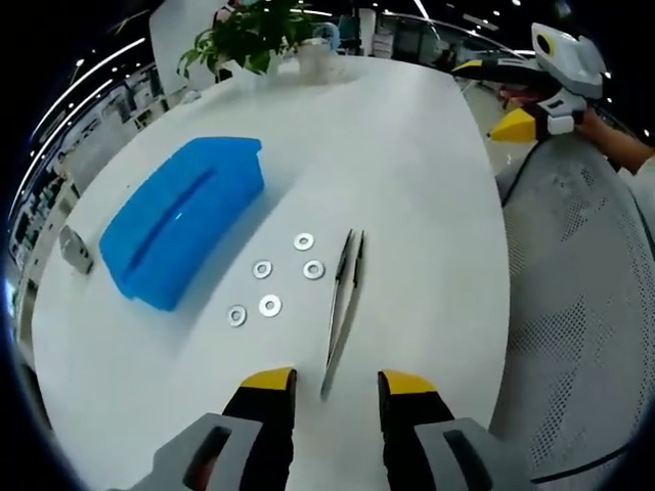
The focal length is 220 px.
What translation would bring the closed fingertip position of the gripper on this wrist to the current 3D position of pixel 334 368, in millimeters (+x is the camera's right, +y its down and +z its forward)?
(-6, 7, 10)

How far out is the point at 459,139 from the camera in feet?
0.894

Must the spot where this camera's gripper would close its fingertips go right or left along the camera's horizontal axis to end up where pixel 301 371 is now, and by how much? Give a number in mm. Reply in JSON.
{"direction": "left", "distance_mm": 27}

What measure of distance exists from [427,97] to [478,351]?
0.573 metres

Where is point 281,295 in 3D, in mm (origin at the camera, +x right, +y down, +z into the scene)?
(-40, 22, 149)

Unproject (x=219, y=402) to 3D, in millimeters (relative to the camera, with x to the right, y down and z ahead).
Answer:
(-82, 96, 110)

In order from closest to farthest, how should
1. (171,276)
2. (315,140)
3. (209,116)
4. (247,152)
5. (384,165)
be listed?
(171,276) → (247,152) → (384,165) → (315,140) → (209,116)

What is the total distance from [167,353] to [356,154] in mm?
280

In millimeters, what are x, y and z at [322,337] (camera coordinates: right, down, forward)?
(-10, 47, 135)

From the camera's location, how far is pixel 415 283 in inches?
6.01

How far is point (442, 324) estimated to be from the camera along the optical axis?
0.450 feet

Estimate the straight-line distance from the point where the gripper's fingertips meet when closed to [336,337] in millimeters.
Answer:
23

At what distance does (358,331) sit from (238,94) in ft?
2.267

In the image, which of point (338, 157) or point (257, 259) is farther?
point (338, 157)

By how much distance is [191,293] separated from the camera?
148 millimetres

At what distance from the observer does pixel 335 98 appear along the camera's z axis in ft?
1.130

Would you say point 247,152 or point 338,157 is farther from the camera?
point 338,157

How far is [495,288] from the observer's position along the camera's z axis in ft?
0.488

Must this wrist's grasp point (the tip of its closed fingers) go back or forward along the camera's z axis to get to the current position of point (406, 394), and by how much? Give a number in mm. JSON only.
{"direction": "back", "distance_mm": 36}

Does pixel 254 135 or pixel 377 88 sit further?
pixel 377 88

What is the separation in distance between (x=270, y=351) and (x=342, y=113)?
0.363 meters

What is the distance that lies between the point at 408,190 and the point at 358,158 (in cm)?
7.4

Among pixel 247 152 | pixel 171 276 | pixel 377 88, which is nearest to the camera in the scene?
pixel 171 276

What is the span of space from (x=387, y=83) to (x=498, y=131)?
0.526 meters

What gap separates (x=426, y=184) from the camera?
20.7 centimetres

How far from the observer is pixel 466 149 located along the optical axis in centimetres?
25.6

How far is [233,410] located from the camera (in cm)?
6.4
